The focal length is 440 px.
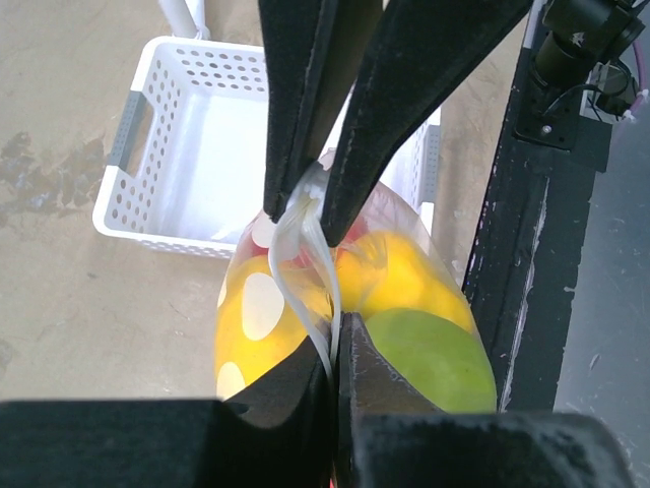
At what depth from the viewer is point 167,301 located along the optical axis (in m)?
0.46

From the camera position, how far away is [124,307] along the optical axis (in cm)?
46.1

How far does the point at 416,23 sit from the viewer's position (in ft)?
0.21

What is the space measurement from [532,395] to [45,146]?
0.59 m

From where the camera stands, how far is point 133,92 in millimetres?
434

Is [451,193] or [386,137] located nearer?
[386,137]

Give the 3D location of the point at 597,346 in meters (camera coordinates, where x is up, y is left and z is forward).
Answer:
(-0.103, -0.276, 0.415)

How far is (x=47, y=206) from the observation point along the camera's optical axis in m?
0.50

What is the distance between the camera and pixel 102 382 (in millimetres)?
440

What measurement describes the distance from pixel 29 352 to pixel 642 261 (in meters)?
0.64

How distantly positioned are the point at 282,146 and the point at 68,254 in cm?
46.8

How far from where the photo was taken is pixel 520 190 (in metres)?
0.47

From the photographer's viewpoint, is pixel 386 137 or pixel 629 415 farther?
pixel 629 415

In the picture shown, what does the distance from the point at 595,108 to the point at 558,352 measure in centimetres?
29.3

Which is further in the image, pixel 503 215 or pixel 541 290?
pixel 503 215

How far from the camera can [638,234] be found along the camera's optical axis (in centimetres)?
44.4

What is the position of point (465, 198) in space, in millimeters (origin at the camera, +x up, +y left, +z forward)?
(50, -157, 475)
